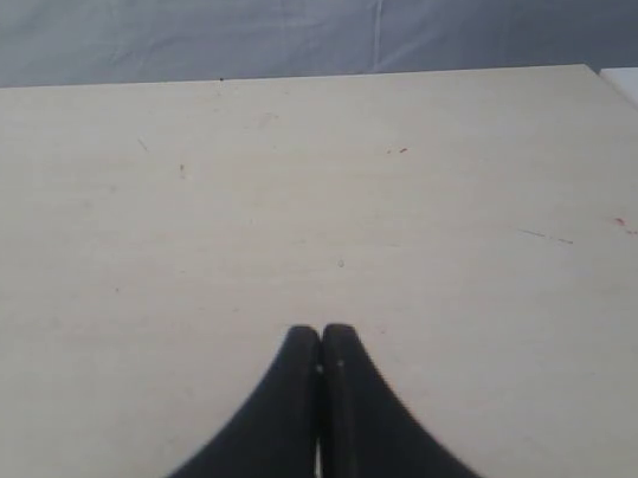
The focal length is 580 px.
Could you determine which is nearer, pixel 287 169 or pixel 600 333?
pixel 600 333

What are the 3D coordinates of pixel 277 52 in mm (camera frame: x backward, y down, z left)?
(-754, -244, 54)

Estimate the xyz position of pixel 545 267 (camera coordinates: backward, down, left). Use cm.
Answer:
(-39.7, 2.0, -15.3)

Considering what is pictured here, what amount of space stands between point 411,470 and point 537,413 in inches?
10.63

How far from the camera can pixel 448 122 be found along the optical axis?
0.561 m

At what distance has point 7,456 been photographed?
0.978 feet

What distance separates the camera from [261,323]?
363 mm

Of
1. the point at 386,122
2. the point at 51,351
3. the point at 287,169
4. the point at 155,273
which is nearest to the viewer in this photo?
the point at 51,351

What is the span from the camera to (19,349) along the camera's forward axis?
35.1cm

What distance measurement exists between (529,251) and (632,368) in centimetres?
10.6

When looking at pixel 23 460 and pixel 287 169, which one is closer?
pixel 23 460

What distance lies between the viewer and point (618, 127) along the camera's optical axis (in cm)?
54.7

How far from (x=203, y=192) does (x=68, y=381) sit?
192 mm

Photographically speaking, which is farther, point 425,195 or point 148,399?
point 425,195

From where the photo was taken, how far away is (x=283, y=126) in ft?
1.847

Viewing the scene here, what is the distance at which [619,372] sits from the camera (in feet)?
1.084

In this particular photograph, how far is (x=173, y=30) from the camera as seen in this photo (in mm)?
731

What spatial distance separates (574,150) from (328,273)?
271 mm

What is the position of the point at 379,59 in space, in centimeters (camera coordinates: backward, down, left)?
(-76.5, -23.8, -8.0)

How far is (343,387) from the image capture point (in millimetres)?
91

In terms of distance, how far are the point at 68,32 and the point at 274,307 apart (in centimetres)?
54.5

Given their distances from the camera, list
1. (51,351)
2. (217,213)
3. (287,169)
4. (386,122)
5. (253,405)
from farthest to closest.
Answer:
(386,122), (287,169), (217,213), (51,351), (253,405)

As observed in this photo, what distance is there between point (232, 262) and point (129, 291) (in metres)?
0.070
